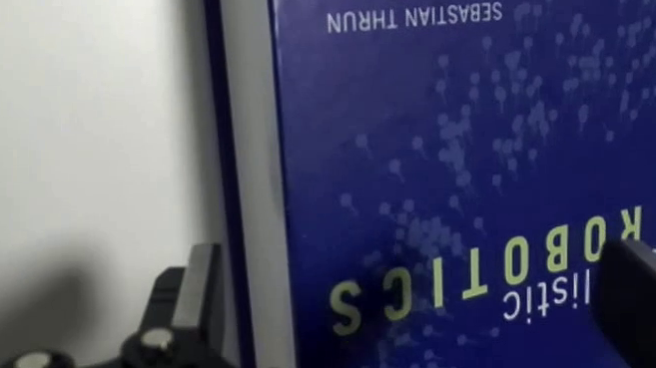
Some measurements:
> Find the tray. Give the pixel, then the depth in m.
Can't see any tray
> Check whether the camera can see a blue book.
Yep
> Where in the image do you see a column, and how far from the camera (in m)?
Not in frame
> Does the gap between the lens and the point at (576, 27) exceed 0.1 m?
Yep
